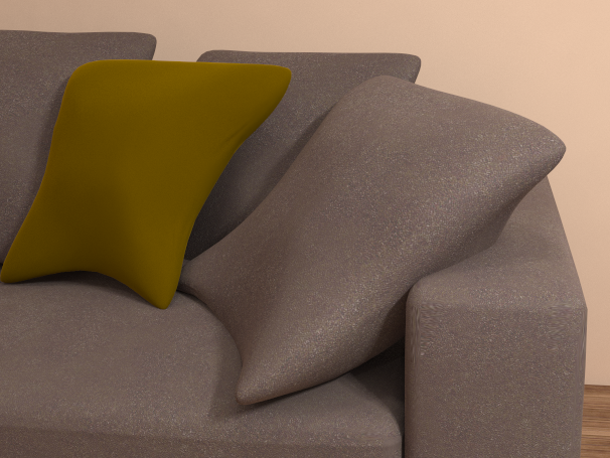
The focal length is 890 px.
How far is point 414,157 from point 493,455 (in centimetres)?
47

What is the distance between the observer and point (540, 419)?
50.4 inches

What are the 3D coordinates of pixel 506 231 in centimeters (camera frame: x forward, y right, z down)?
(160, 36, 0)

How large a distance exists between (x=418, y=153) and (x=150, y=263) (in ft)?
2.12

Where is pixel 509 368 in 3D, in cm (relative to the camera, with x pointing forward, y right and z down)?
(127, 30, 20)

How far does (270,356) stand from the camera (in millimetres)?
1326

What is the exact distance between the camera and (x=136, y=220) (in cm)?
180

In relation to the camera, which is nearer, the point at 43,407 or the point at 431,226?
the point at 431,226

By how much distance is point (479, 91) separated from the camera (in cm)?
260

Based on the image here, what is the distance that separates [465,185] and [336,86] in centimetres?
73

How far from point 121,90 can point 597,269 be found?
1515 millimetres

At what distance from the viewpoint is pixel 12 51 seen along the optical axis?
2302 millimetres

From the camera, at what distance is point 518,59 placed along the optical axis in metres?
2.56

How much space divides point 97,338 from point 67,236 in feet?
1.18

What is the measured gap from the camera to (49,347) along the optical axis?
64.1 inches

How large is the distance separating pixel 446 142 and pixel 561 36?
1.30 m

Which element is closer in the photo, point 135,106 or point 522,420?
point 522,420

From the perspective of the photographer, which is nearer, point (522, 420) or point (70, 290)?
point (522, 420)

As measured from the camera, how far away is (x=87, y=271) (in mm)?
2141

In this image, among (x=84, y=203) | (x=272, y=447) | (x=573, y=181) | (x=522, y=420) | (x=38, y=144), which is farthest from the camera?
(x=573, y=181)

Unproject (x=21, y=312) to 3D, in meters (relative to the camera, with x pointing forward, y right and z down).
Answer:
(1.83, -0.57, 0.17)

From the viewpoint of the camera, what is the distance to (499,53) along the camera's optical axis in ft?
8.42

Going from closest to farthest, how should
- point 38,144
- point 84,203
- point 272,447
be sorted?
point 272,447 → point 84,203 → point 38,144
